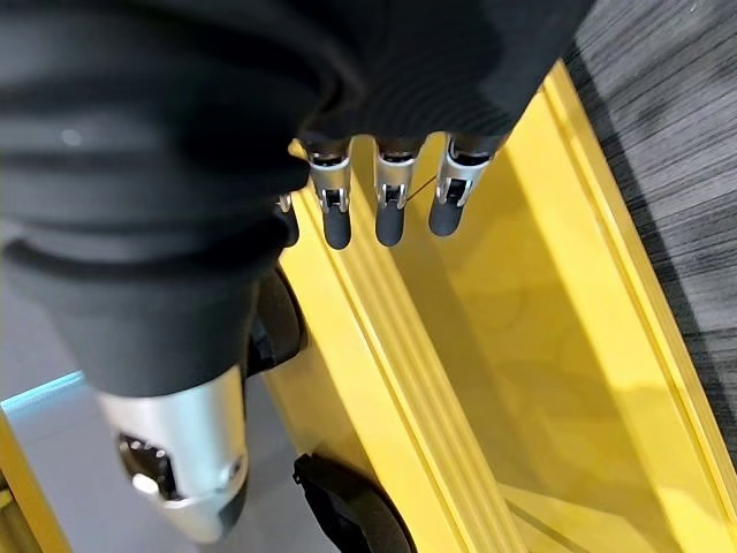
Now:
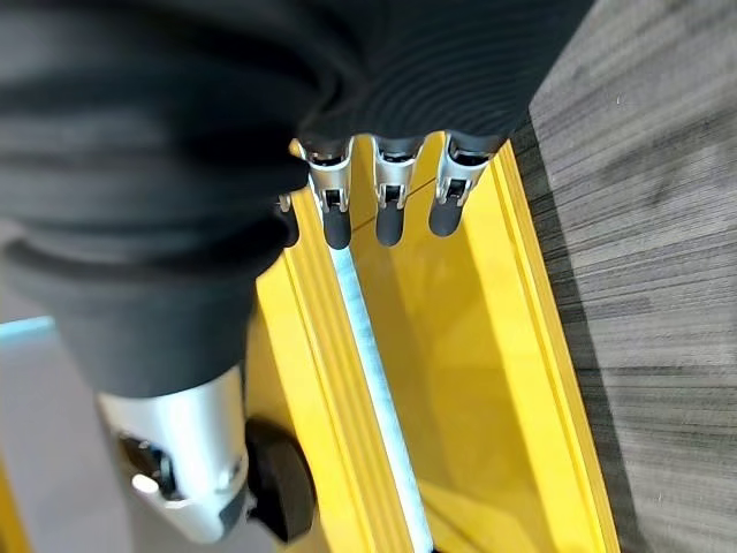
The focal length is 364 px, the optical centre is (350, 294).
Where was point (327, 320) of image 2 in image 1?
[406, 336]
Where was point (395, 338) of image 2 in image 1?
[448, 329]
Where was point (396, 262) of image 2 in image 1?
[439, 244]
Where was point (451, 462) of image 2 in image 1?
[535, 460]
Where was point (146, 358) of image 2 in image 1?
on the gripper
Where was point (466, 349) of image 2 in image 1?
[542, 333]
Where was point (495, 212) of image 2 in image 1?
[566, 165]
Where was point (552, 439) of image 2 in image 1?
[668, 427]
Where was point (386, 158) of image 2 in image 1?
on the gripper
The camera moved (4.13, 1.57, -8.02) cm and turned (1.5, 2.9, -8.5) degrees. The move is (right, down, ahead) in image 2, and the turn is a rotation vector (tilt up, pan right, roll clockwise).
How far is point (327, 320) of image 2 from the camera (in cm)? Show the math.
In image 1: (406, 336)
Lens distortion: small
With the camera's turn undone = (406, 336) rotated by (-1.5, -2.9, 8.5) degrees = (380, 352)
Shift in x = 380 − 327 = 53 px
Pixels from centre = 380 − 350 = 30 px
Depth = (focal length × move right − pixels from centre × move ahead) ÷ shift = (364 × 4.13 − 30 × (-8.02)) ÷ 53 = (1503.32 − (-240.6)) ÷ 53 = 1743.92 ÷ 53 = 32.9 cm
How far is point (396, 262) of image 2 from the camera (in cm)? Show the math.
In image 1: (439, 244)
Lens distortion: small
With the camera's turn undone = (439, 244) rotated by (-1.5, -2.9, 8.5) degrees = (425, 266)
Shift in x = 425 − 396 = 29 px
Pixels from centre = 425 − 350 = 75 px
Depth = (focal length × move right − pixels from centre × move ahead) ÷ shift = (364 × 4.13 − 75 × (-8.02)) ÷ 29 = (1503.32 − (-601.5)) ÷ 29 = 2104.82 ÷ 29 = 72.6 cm
